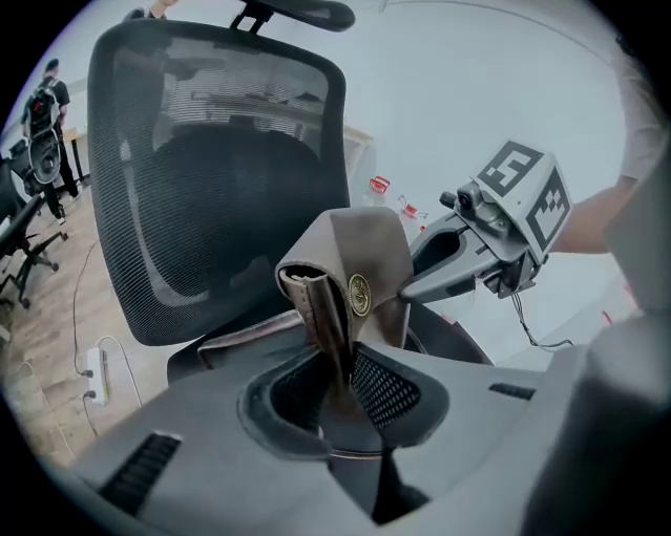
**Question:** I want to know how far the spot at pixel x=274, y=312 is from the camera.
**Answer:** Somewhere near 11.5 inches.

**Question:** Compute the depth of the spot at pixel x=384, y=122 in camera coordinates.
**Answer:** It's 32.1 inches away.

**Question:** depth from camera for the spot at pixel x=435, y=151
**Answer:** Maybe 27.6 inches.

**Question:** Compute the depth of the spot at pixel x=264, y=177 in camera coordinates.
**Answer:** The depth is 8.6 inches.

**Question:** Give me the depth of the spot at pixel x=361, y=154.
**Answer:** Roughly 40.2 inches.

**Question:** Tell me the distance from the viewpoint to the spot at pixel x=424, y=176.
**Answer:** 31.6 inches, roughly.

